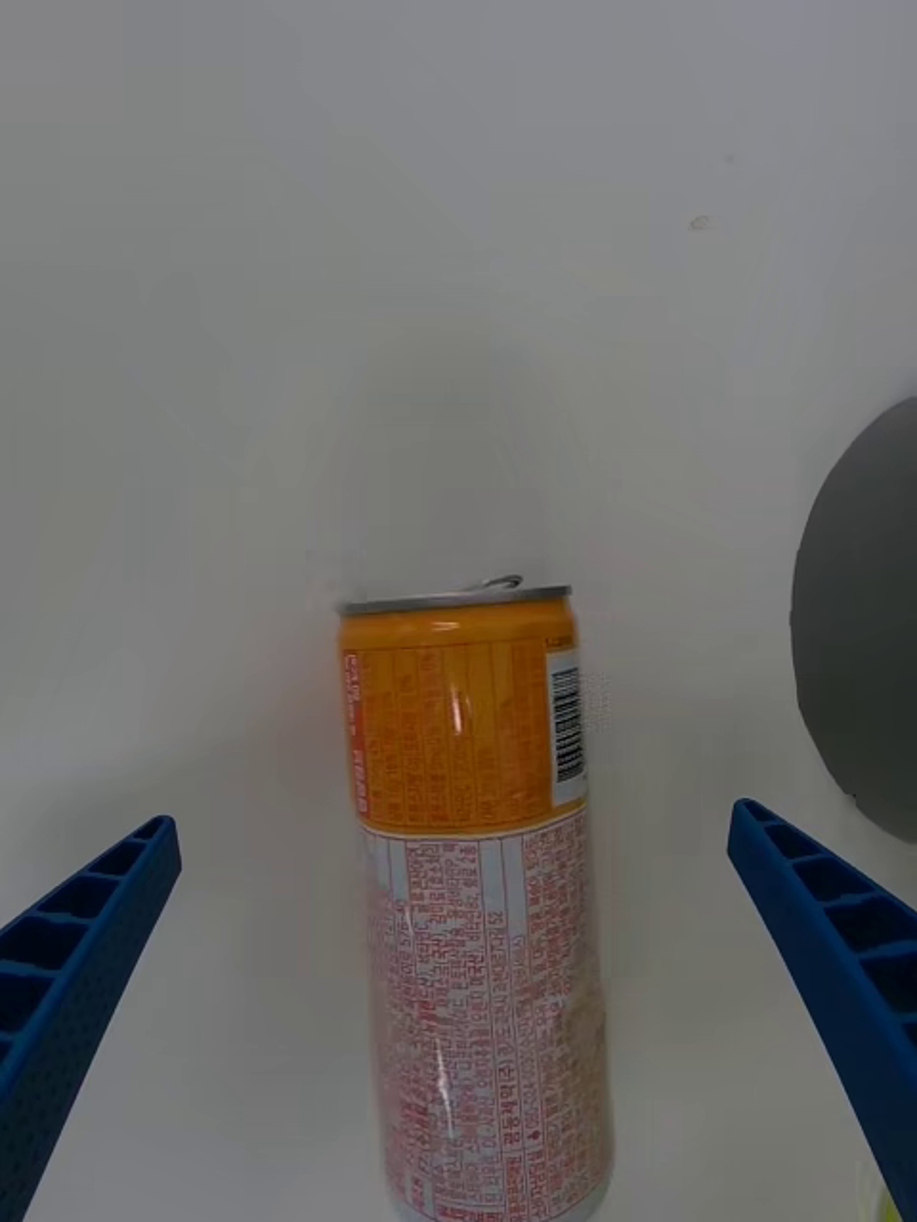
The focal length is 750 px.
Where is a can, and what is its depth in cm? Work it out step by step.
Location: (467, 749)
Edges: (370, 915), (589, 899)
Size in the image = sqrt((589 - 370)**2 + (915 - 899)**2) = 220 px
Actual size ~ 4.5 cm
Distance from the camera = focal length * actual size / size in the image = 750 * 4.5 / 220 = 15.3 cm
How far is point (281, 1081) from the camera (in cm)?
17.9
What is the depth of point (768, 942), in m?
0.225
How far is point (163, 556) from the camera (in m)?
0.171
